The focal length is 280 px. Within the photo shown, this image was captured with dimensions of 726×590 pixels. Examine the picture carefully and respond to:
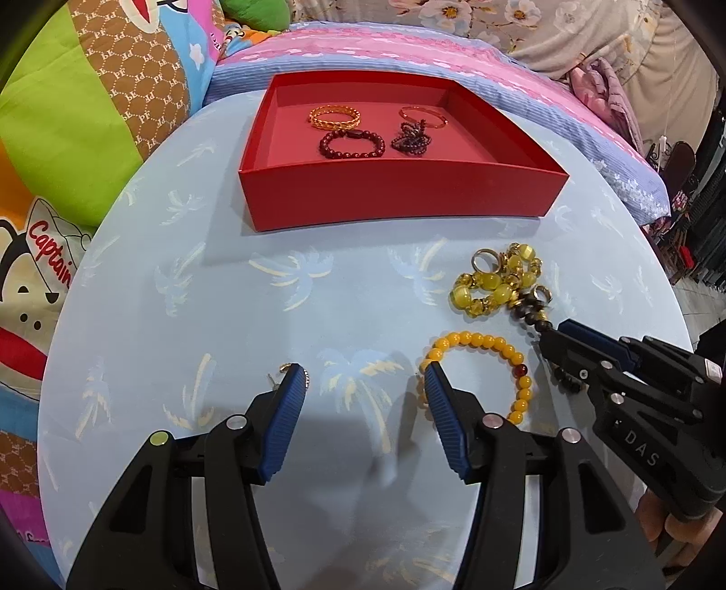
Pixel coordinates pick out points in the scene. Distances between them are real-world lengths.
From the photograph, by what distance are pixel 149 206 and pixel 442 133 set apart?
31.0 centimetres

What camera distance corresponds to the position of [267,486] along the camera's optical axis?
0.10m

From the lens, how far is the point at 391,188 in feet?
0.53

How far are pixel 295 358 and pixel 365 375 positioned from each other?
3.6cm

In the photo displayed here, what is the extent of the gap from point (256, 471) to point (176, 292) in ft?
0.43

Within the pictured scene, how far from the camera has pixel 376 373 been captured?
134 millimetres

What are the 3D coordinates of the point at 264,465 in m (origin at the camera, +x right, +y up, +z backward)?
(-0.027, -0.047, -0.063)

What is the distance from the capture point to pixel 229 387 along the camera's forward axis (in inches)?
4.84

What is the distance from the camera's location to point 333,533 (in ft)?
0.30

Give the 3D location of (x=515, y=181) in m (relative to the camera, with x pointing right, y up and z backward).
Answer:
(0.108, 0.080, -0.165)

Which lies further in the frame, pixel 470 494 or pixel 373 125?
pixel 373 125

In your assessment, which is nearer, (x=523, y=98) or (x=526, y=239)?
(x=526, y=239)

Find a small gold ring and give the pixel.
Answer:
(285, 367)

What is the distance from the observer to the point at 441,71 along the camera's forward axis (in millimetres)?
363

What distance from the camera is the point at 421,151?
234 millimetres

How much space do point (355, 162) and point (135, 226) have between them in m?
0.19

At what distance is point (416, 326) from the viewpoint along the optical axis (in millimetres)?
149
